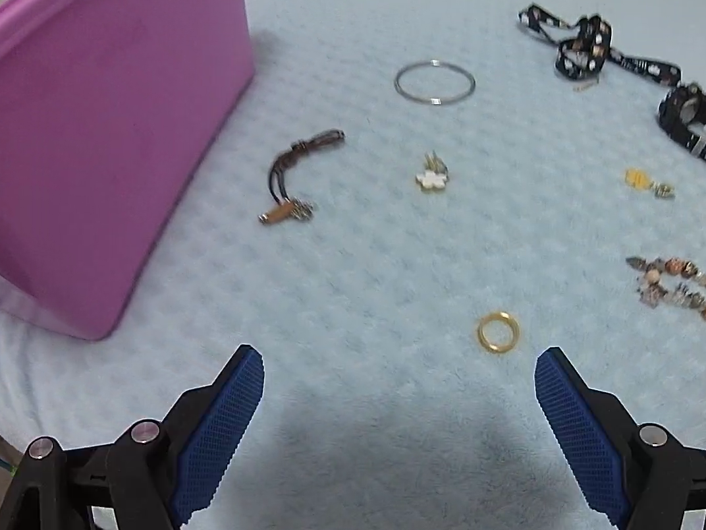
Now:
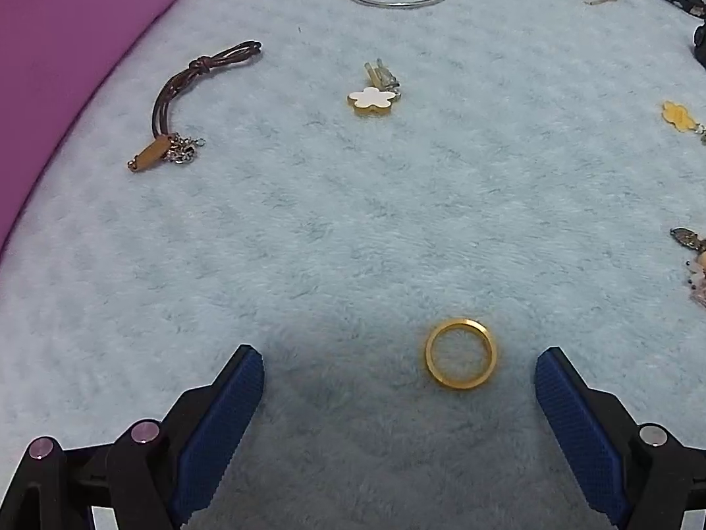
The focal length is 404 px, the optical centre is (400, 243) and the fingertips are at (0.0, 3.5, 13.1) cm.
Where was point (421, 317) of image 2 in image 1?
[474, 313]
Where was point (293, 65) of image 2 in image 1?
[369, 150]
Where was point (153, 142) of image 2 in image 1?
[278, 204]
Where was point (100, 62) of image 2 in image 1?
[200, 135]
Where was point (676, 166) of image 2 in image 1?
[634, 215]
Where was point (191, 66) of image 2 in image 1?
[293, 147]
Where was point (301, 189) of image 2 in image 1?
[392, 239]
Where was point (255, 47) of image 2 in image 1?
[339, 135]
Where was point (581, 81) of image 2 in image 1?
[569, 159]
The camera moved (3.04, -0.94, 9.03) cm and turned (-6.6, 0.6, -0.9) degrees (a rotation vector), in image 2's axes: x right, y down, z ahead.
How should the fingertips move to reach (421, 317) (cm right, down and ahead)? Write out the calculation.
Same point in image 1: (474, 313)
Lens distortion: small
Without the rotation = (474, 313) rotated by (6.6, -0.6, 0.9) degrees = (468, 267)
Disparity in y = 267 - 317 = -50 px
Pixels from centre = 267 - 243 = 24 px
Depth = (focal length * move down - pixels from centre * move ahead) / disparity = (404 * (-0.94) - 24 * 9.03) / (-50) = (-379.76 - 216.72) / (-50) = -596.48 / (-50) = 11.9 cm
Right of the camera = (x - centre x) * depth / focal length = (421 - 400) * 11.9 / 404 = 0.6 cm
Down from the camera = (y - centre y) * depth / focal length = (317 - 243) * 11.9 / 404 = 2.2 cm
Offset = (right, down, depth) - fingertips = (0.6, 2.2, 11.9) - (0.0, 3.5, 13.1) = (0.6, -1.3, -1.2) cm
Would closing now pinch that exact spot? maybe
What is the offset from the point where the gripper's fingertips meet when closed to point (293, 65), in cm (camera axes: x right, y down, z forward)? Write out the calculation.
Same point in image 1: (369, 150)
Lens distortion: too large to triangulate
Depth ≈ 18.3 cm
Right of the camera ≈ -5.4 cm
Down from the camera ≈ -8.9 cm
Offset = (right, down, depth) - fingertips = (-5.4, -8.9, 18.3) - (0.0, 3.5, 13.1) = (-5.4, -12.4, 5.2) cm
Would closing now pinch that exact spot? no
